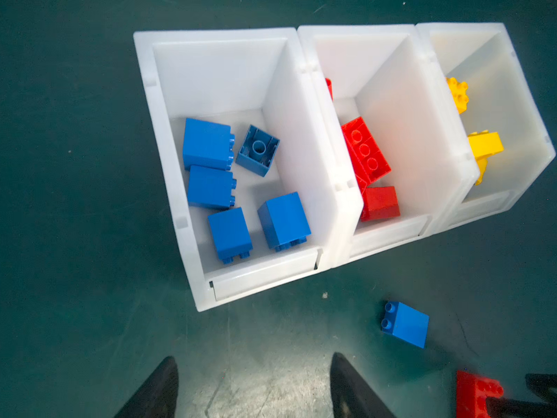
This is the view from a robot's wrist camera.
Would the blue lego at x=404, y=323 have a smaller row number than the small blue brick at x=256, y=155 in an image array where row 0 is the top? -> no
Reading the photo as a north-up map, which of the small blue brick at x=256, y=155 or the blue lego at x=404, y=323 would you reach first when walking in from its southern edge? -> the blue lego
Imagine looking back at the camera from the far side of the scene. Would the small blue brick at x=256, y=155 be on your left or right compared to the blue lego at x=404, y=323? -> right
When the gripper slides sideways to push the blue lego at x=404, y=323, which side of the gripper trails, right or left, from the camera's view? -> left
